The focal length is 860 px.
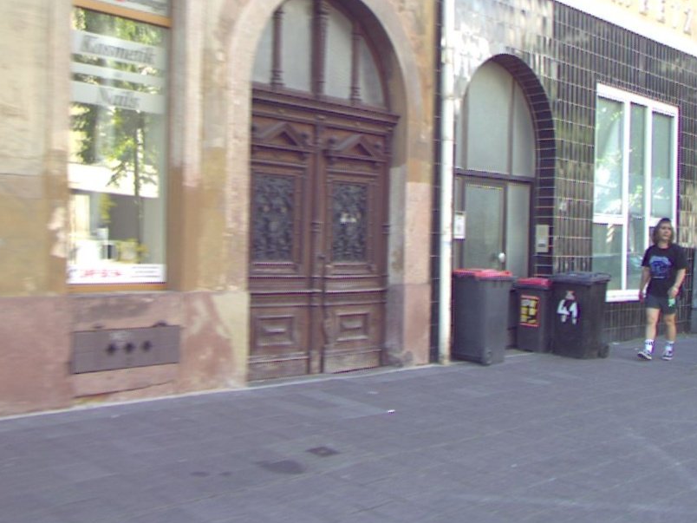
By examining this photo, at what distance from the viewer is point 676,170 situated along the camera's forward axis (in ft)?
48.9

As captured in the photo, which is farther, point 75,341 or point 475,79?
point 475,79

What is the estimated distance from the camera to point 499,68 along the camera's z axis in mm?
11350

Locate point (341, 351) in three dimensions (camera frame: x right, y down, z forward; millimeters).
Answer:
(-93, 903, 9053)

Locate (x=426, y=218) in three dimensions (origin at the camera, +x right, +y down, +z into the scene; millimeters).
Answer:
(854, -470, 9820)

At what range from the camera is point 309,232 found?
8.79 meters

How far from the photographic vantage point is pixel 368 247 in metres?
9.47

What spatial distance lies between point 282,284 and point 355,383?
1164mm

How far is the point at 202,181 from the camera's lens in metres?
7.34

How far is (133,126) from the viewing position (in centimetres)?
823

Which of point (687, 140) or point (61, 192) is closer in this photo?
point (61, 192)

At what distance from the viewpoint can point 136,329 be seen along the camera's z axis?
6.84 metres

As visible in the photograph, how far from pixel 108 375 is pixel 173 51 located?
2722 millimetres

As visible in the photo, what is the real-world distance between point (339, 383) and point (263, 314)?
0.96 m

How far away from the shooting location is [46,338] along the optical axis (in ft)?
20.5

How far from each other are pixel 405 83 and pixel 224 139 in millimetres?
2738

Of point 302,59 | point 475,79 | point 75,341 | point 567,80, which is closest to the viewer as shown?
point 75,341

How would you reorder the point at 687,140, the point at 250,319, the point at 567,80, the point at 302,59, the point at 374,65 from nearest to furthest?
the point at 250,319 → the point at 302,59 → the point at 374,65 → the point at 567,80 → the point at 687,140

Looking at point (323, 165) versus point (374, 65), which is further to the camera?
point (374, 65)

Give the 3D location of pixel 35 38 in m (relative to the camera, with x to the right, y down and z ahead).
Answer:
(-2.32, -1.60, 6.13)

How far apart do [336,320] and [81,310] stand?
3235 millimetres

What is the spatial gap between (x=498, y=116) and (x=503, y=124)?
0.12 m

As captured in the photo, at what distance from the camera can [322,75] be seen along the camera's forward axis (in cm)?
874
